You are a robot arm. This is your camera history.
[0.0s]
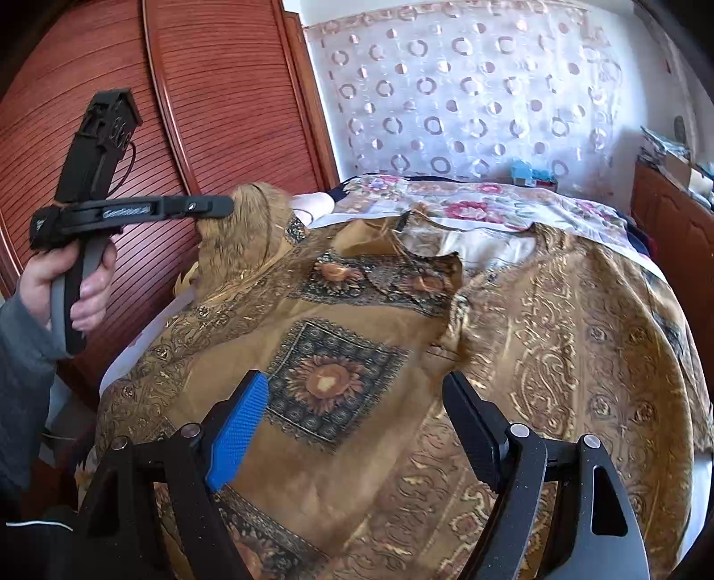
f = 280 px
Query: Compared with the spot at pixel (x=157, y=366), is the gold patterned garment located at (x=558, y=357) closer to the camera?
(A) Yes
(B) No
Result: (A) Yes
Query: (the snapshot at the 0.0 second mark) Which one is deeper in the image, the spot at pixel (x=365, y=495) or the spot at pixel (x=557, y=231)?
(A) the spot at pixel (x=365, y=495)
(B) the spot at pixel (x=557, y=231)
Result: (B) the spot at pixel (x=557, y=231)
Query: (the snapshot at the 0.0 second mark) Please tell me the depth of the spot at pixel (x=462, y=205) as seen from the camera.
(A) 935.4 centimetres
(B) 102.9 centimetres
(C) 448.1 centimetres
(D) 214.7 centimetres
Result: (B) 102.9 centimetres
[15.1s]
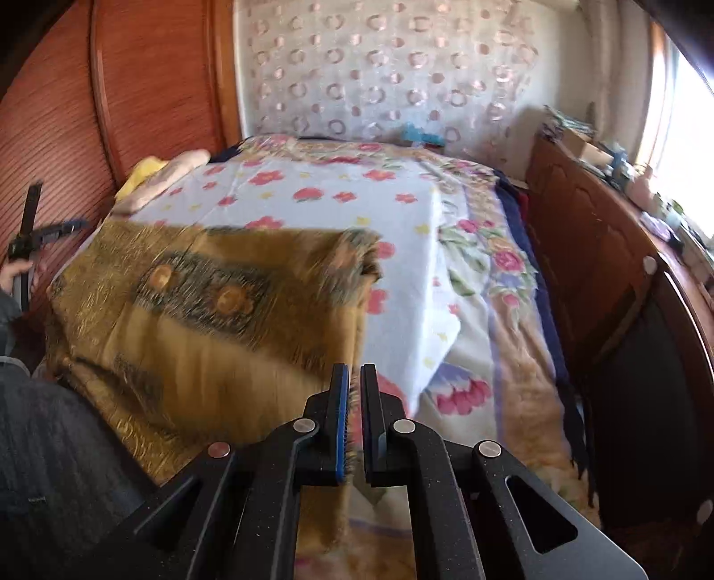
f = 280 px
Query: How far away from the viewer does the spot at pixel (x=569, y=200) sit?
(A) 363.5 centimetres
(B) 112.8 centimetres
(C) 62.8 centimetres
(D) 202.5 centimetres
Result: (B) 112.8 centimetres
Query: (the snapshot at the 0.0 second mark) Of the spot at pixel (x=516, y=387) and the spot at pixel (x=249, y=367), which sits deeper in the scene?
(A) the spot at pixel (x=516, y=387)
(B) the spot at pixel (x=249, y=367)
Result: (B) the spot at pixel (x=249, y=367)
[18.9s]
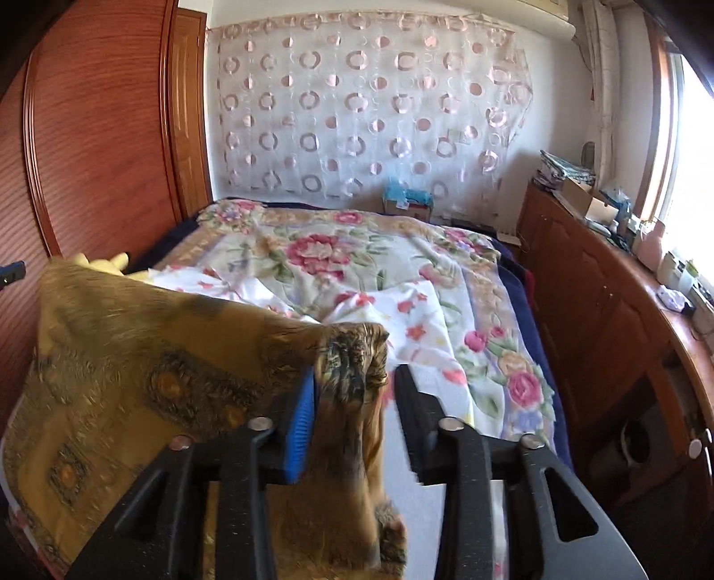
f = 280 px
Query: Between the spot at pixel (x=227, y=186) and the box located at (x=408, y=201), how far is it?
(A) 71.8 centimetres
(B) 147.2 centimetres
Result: (B) 147.2 centimetres
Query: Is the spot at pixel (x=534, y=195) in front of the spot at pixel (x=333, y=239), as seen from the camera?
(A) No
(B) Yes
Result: (A) No
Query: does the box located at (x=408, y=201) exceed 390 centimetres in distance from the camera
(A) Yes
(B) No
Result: (B) No
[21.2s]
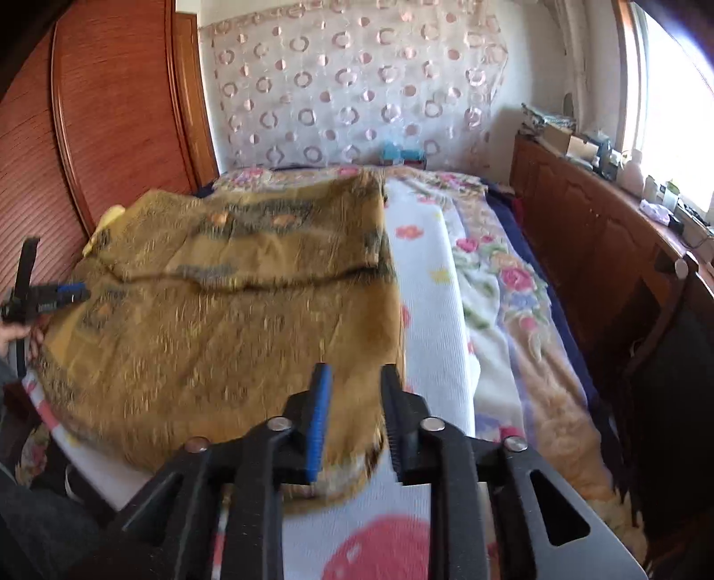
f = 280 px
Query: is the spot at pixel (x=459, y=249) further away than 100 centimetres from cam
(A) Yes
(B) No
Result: (B) No
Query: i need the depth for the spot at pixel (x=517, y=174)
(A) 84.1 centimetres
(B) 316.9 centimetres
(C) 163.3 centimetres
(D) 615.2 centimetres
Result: (C) 163.3 centimetres
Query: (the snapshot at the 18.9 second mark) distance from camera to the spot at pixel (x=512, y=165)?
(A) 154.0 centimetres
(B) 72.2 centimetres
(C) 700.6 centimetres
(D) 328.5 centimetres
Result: (A) 154.0 centimetres
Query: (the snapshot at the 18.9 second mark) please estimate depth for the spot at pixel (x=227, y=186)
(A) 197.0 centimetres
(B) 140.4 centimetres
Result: (A) 197.0 centimetres
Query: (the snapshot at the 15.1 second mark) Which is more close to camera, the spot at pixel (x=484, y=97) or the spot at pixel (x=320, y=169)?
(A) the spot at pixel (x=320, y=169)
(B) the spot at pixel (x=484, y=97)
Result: (A) the spot at pixel (x=320, y=169)
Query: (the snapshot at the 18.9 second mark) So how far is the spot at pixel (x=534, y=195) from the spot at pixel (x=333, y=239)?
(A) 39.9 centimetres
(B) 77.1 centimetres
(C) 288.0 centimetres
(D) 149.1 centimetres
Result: (D) 149.1 centimetres
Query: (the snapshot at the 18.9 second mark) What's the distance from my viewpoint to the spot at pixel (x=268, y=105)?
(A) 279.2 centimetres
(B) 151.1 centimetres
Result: (B) 151.1 centimetres
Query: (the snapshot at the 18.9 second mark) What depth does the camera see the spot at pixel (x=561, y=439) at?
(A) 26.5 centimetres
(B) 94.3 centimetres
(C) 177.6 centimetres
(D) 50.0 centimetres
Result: (D) 50.0 centimetres
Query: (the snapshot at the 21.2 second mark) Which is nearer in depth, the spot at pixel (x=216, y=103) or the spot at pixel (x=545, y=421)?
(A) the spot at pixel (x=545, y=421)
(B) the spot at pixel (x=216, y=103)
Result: (A) the spot at pixel (x=545, y=421)
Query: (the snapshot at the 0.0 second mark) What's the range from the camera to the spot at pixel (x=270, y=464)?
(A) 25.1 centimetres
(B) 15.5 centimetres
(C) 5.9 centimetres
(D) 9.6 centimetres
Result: (B) 15.5 centimetres
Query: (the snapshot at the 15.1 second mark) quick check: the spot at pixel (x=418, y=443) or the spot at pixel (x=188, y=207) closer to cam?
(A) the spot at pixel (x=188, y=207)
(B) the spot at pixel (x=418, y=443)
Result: (B) the spot at pixel (x=418, y=443)
